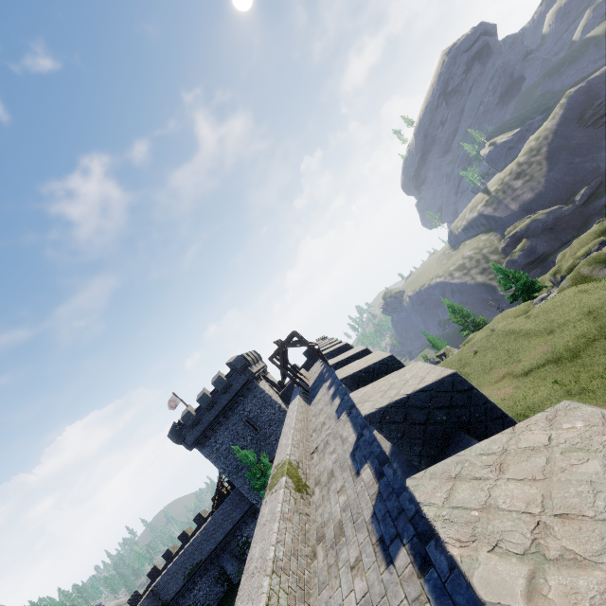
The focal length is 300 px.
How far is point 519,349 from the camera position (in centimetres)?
2786

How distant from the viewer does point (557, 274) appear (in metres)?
48.3

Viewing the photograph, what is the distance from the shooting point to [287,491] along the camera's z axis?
325 inches

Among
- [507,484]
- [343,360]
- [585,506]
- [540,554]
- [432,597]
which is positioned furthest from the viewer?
[343,360]

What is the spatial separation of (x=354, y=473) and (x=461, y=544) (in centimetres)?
714

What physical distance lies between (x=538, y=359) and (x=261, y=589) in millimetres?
27958

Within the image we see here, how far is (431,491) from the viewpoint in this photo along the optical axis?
190 cm

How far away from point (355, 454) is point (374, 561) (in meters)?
3.60

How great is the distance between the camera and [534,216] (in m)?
74.6

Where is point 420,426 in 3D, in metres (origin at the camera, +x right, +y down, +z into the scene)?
(1.47, 1.54, 3.78)

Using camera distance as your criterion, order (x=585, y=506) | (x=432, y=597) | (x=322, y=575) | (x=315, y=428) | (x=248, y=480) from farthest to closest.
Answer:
(x=248, y=480) > (x=315, y=428) > (x=322, y=575) > (x=432, y=597) > (x=585, y=506)

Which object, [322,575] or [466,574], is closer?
[466,574]

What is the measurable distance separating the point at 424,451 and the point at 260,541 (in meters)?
5.14

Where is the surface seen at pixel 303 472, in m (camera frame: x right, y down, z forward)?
(0.02, 5.68, 10.19)

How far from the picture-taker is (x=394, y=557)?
465cm

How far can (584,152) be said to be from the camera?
251 feet

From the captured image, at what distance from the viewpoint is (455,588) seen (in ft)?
11.6

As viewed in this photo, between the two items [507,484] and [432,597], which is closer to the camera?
[507,484]

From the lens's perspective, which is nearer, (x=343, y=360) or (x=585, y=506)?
(x=585, y=506)

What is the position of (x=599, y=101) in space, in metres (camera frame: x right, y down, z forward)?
(73.05, -49.51, 74.56)

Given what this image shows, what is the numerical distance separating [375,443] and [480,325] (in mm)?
45807

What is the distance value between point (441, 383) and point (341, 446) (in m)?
7.15

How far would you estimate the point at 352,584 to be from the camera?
4980 mm
